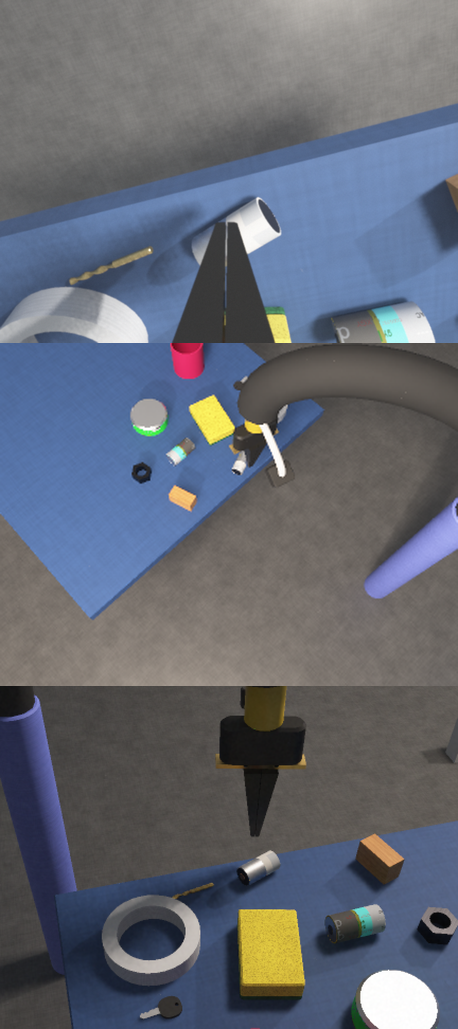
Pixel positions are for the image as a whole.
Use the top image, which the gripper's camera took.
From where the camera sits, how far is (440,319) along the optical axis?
0.24 meters

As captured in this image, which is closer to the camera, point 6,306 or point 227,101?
point 6,306

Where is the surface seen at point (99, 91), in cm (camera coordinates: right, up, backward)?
(-35.4, 22.0, -83.2)

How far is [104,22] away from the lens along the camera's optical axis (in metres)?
0.76

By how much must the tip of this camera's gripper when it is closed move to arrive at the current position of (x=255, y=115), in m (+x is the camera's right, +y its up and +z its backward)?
(0.075, 0.186, -0.715)

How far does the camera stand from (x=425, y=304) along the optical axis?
237 millimetres

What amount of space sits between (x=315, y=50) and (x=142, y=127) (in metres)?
0.52

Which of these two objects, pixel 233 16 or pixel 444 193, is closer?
pixel 444 193

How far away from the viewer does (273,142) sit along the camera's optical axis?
904mm

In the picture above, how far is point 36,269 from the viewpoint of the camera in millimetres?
217

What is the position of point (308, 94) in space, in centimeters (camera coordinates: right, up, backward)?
(22.0, 21.4, -84.1)

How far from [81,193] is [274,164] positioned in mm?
933

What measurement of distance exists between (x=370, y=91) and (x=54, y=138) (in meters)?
0.91

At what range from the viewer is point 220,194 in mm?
191

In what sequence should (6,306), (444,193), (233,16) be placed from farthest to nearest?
(233,16), (6,306), (444,193)

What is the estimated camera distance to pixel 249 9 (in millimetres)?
748

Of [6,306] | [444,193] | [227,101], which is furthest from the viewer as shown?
[227,101]

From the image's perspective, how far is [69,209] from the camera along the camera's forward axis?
21.6cm

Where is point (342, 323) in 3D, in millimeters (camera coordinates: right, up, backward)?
(84, -112, -225)

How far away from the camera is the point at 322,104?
33.65 inches

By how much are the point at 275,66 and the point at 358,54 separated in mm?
216

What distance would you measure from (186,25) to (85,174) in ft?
1.76

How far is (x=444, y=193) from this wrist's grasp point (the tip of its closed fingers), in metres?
0.14

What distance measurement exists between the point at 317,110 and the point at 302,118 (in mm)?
45

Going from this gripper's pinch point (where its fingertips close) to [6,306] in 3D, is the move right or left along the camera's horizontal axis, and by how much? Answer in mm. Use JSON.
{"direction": "left", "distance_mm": 170}

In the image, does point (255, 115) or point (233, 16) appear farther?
point (255, 115)
